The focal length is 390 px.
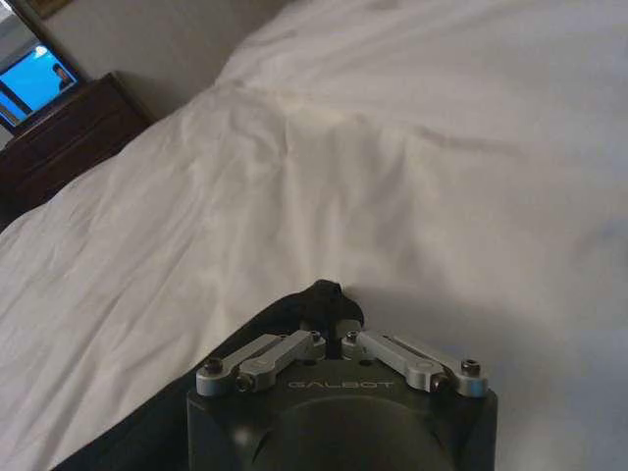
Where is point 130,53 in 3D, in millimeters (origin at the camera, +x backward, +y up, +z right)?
(-3009, 1463, -1418)

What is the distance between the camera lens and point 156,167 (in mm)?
957

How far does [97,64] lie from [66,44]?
8.95 inches

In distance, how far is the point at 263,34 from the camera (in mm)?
1105

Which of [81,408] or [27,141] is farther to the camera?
[27,141]

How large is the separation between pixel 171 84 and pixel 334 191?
3.245 m

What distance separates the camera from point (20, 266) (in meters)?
0.944

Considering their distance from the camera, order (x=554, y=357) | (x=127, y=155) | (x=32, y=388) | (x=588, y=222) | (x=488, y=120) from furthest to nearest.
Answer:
(x=127, y=155)
(x=32, y=388)
(x=488, y=120)
(x=588, y=222)
(x=554, y=357)

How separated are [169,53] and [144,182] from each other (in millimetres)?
2694

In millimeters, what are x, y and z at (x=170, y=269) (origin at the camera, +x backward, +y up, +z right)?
(-543, -44, -198)

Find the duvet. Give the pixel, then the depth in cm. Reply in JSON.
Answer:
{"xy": [392, 147], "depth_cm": 46.9}

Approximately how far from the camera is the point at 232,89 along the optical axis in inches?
45.55

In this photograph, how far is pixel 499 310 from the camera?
0.816 ft

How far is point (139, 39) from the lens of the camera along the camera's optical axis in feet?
9.826

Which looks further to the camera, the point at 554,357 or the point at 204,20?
the point at 204,20

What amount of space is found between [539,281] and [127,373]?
1.319 feet

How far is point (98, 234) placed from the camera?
80.6 centimetres

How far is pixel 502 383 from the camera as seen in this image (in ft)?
0.727
